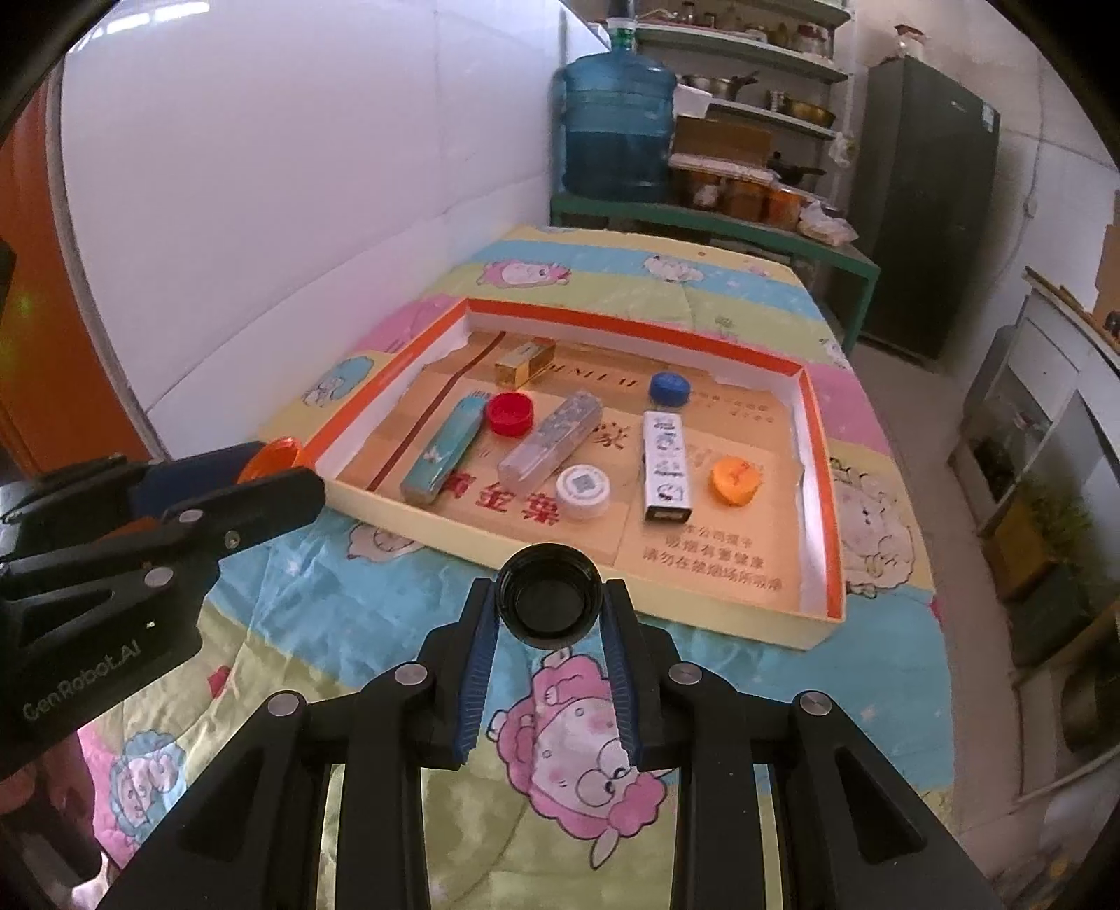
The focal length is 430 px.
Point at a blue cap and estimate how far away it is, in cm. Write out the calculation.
Location: (669, 387)
Edges: (648, 390), (691, 390)
Size in the image = 691 − 648 = 43 px
Real size ≈ 3.1 cm
Depth = focal length × real size / size in the image = 430 × 3.1 / 43 = 31.0 cm
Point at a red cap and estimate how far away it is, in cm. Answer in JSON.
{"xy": [509, 414], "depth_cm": 28.1}
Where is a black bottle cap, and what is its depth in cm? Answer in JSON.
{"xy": [550, 604], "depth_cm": 11.8}
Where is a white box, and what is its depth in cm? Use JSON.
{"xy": [667, 466], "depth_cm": 24.1}
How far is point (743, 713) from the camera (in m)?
0.065
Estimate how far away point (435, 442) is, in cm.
25.5
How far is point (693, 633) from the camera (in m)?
0.186
